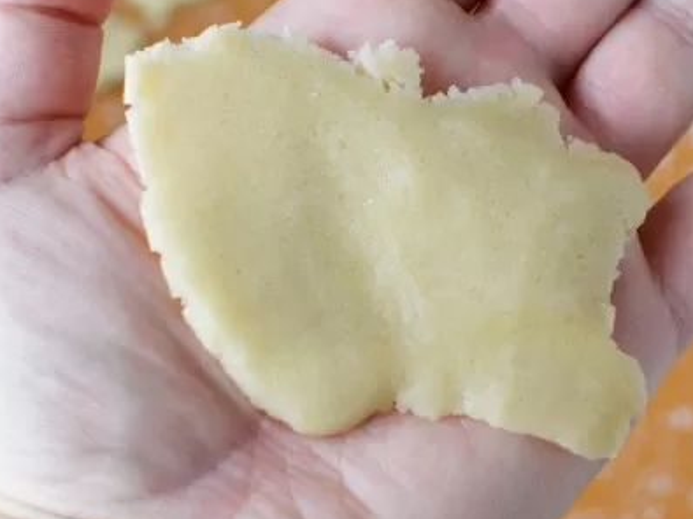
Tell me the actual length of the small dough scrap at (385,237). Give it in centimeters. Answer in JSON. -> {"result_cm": 8.8}
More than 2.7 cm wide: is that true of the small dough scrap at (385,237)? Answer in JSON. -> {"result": true}
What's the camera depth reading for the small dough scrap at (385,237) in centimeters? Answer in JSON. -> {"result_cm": 29.5}
